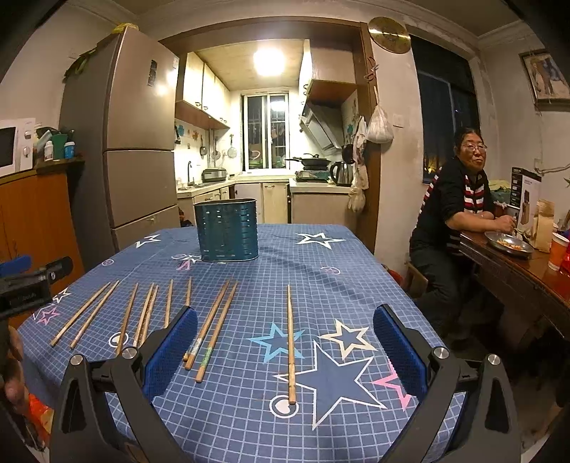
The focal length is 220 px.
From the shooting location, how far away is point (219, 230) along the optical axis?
1.611ft

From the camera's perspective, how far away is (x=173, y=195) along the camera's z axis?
1.223 m

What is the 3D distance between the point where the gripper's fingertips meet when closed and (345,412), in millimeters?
141

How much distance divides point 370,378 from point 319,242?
1.488 feet

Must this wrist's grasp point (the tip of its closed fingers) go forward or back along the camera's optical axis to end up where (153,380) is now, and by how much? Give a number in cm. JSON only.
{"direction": "back", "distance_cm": 7.1}

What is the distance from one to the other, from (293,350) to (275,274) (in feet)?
0.706

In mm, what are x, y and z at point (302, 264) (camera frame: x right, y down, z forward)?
(41, 48, 480)

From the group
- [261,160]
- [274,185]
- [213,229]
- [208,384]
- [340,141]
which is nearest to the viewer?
[208,384]

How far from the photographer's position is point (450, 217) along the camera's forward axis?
2.417 feet

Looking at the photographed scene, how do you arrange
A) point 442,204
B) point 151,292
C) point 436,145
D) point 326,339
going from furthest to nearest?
point 436,145
point 442,204
point 151,292
point 326,339

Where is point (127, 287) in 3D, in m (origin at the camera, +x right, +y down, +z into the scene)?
(-0.339, 0.097, 0.381)

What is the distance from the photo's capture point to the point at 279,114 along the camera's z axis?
3.195 metres

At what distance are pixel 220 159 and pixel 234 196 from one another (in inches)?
30.57

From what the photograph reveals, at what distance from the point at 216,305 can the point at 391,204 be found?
4.490ft

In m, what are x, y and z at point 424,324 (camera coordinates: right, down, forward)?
(0.207, 0.121, 0.261)

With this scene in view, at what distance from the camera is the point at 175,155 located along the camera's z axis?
7.274 feet

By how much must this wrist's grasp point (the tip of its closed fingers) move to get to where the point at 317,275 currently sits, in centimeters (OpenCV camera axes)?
(6.6, 2.8, 30.2)

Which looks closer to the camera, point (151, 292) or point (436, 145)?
point (151, 292)

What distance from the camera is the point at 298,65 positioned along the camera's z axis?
2.080m

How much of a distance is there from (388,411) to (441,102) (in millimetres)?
2013

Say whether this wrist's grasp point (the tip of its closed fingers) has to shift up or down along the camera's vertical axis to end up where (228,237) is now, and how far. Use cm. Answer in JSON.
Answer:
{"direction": "up", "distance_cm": 4.8}

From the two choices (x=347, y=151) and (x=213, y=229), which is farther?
(x=347, y=151)

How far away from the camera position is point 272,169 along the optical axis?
346.5cm

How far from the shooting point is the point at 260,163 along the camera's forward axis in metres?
3.472

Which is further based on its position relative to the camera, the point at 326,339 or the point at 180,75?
the point at 180,75

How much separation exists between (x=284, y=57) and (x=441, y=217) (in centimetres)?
239.0

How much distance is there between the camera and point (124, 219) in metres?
0.805
